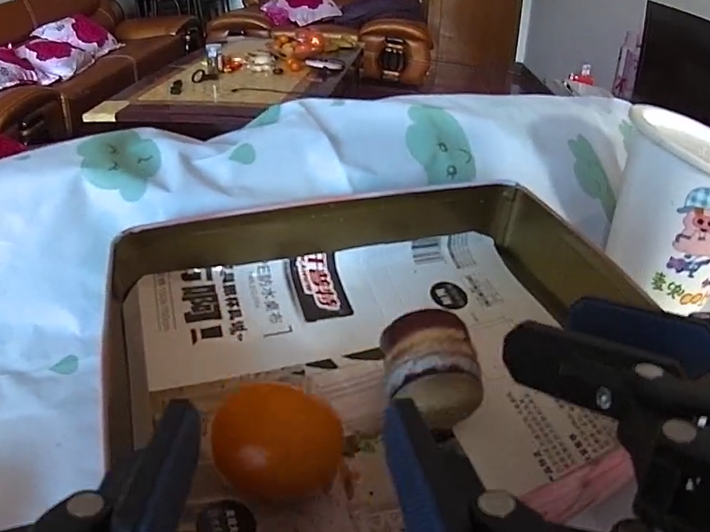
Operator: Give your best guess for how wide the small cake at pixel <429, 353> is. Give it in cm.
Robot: Roughly 3.2 cm
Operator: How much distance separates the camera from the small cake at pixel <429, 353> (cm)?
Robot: Roughly 15.3 cm
